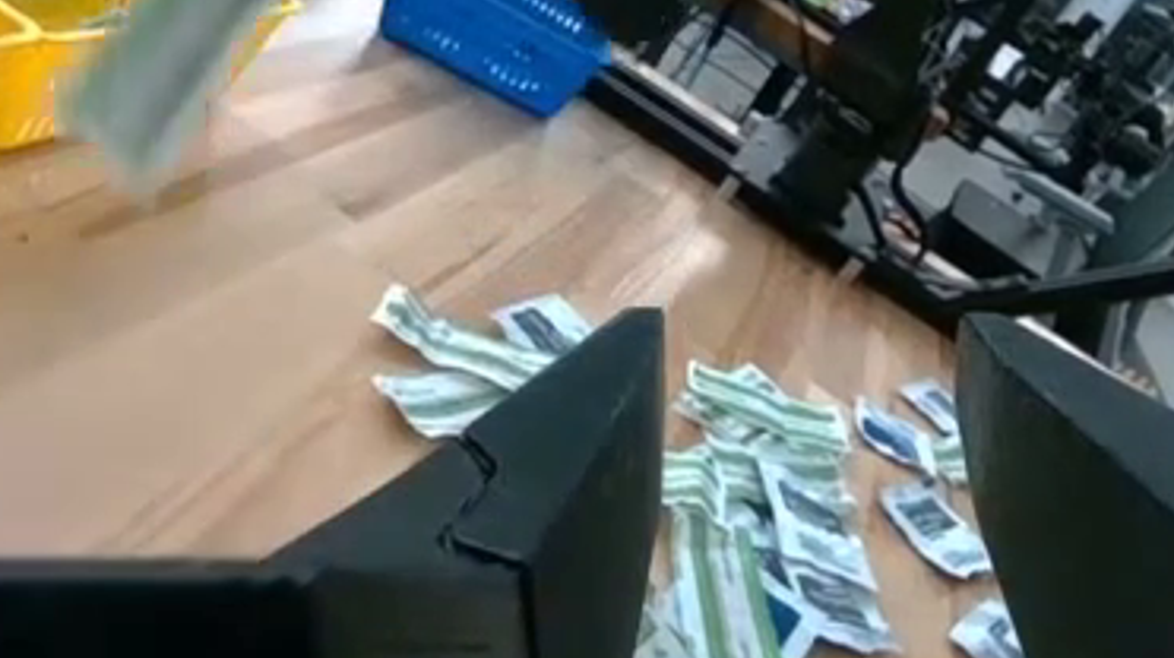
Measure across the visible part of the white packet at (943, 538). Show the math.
Actual size ≈ 5.5 cm
Edge pixels: (895, 486), (977, 575)
Apparent size = √((977 − 895)² + (575 − 486)²) = 121 px
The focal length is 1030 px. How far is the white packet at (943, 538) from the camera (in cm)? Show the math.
Distance = focal length × actual size / apparent size = 1030 × 5.5 / 121 = 46.8 cm
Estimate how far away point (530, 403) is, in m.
0.08
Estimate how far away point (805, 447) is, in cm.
49.1
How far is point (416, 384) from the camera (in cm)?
37.7
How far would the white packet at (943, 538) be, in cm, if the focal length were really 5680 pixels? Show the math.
Distance = focal length × actual size / apparent size = 5680 × 5.5 / 121 = 258.2 cm
